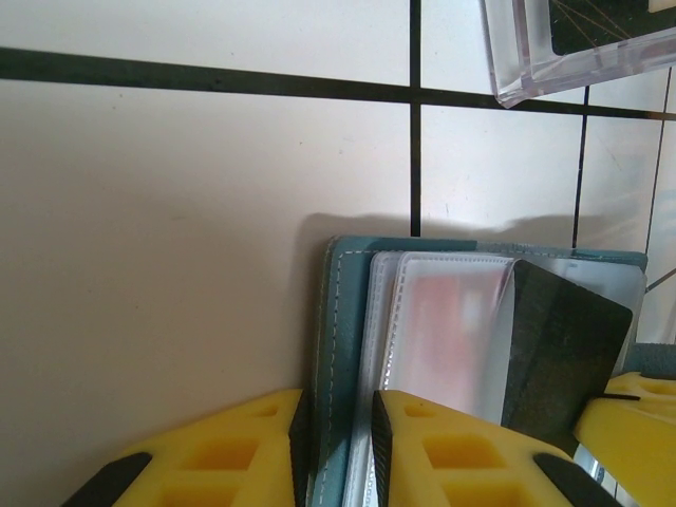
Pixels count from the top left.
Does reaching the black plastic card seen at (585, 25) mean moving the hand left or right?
Right
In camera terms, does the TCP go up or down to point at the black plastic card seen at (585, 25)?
Up
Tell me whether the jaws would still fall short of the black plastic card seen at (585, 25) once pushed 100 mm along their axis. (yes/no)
No
